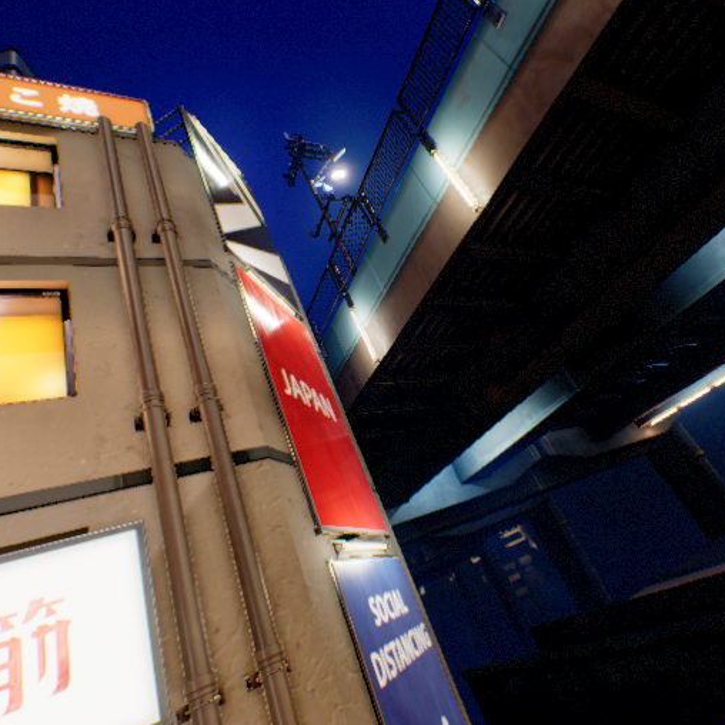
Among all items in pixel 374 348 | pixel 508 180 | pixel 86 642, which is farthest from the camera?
pixel 374 348

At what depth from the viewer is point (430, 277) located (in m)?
10.2

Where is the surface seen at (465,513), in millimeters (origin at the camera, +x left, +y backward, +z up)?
(-5434, -24151, -7881)

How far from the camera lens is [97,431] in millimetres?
4625

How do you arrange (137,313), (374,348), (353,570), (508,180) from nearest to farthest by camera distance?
(137,313) → (353,570) → (508,180) → (374,348)

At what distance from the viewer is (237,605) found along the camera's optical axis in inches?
165

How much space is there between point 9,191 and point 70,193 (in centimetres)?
118

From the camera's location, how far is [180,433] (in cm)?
493

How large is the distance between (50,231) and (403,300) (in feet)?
24.0

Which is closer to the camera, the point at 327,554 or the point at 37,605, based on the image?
the point at 37,605

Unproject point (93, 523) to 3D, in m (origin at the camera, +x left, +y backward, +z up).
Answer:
(2.39, -4.15, -1.43)

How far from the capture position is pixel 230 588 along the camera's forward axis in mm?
4248

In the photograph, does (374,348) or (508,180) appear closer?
(508,180)

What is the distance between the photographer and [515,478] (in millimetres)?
24915

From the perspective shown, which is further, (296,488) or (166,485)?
(296,488)

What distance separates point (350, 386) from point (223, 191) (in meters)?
6.84

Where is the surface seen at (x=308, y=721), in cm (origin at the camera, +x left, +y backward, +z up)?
(44, -389, -297)

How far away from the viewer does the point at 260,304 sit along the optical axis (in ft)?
24.5

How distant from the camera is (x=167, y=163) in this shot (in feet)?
24.7

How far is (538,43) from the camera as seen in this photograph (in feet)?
23.9

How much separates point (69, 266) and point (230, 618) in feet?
14.7

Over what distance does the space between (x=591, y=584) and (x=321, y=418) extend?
44.8 m

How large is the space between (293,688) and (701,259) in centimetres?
1521
